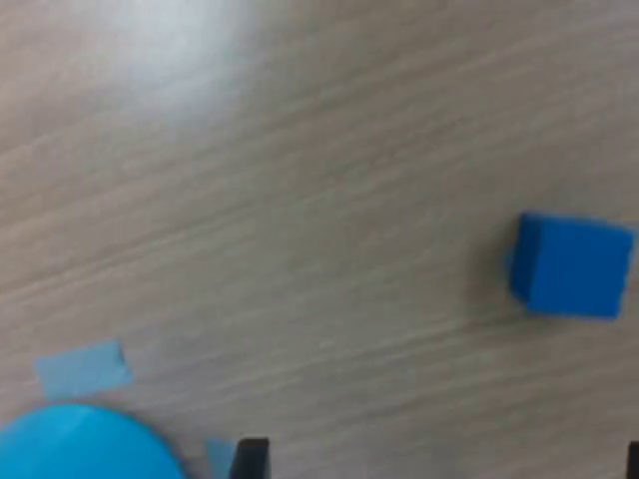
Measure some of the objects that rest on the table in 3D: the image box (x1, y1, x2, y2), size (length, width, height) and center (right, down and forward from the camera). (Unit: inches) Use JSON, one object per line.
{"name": "blue cube", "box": [510, 213, 634, 320], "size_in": [1.1, 1.0, 1.1], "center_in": [2.9, 0.2, 7.3]}

